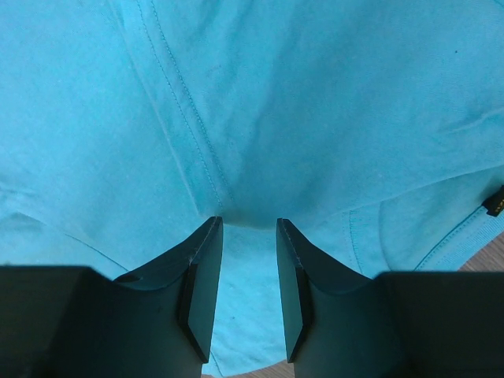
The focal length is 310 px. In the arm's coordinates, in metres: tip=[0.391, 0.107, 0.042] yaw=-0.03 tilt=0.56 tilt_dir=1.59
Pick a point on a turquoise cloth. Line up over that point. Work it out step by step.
Turquoise cloth: pixel (345, 118)
Where the gripper would land: (249, 206)
Offset right in the image ≈ 0.049 m
Offset up in the image ≈ 0.049 m
Image right, in the arm's axes = (cos(yaw), sin(yaw)) = (cos(-0.03), sin(-0.03)) = (1.000, -0.030)
Image up, in the arm's axes = (-sin(yaw), cos(yaw)) = (0.030, 1.000)
Move = offset right × image right + offset up × image up = 0.049 × (1.000, -0.030) + 0.049 × (0.030, 1.000) = (0.050, 0.048) m
Target = tip + move = (0.391, 0.107) + (0.050, 0.048) = (0.441, 0.155) m
Length of the move = √(0.050² + 0.048²) = 0.069 m
Lined up before the move (within 0.02 m)? 0.069 ≥ 0.02, so no
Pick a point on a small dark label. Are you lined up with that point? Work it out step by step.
Small dark label: pixel (491, 202)
Where the gripper would land: (249, 206)
Offset right in the image ≈ 0.131 m
Offset up in the image ≈ 0.007 m
Image right, in the arm's axes = (cos(yaw), sin(yaw)) = (cos(-0.03), sin(-0.03)) = (1.000, -0.030)
Image up, in the arm's axes = (-sin(yaw), cos(yaw)) = (0.030, 1.000)
Move = offset right × image right + offset up × image up = 0.131 × (1.000, -0.030) + 0.007 × (0.030, 1.000) = (0.131, 0.003) m
Target = tip + move = (0.391, 0.107) + (0.131, 0.003) = (0.522, 0.110) m
Length of the move = √(0.131² + 0.003²) = 0.131 m
Lined up (within 0.02 m)? 0.131 ≥ 0.02, so no
